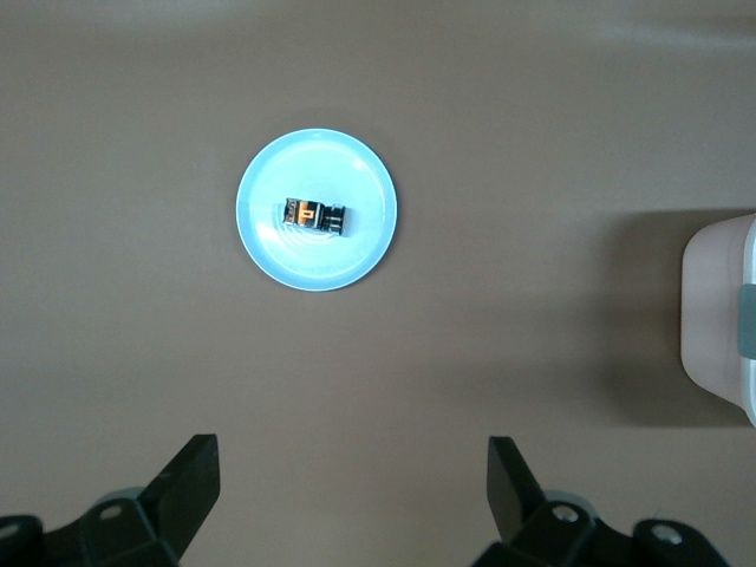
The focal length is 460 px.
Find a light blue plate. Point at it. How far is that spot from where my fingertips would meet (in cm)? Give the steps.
Where the fingertips would meet: at (352, 461), depth ≈ 16.4 cm
Light blue plate: at (354, 254), depth ≈ 54.0 cm
Ahead = object depth − fingertip depth = 54.0 − 16.4 = 37.6 cm
Right of the fingertips ≈ -2.1 cm
Down from the fingertips ≈ -10.2 cm
Straight-line distance = √(ahead² + right² + down²) = √(37.6² + (-2.1)² + (-10.2)²) = 39.0 cm
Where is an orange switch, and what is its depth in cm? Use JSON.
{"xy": [314, 215], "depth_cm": 50.5}
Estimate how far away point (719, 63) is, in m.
0.53
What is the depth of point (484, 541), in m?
0.56
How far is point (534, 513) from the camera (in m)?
0.11
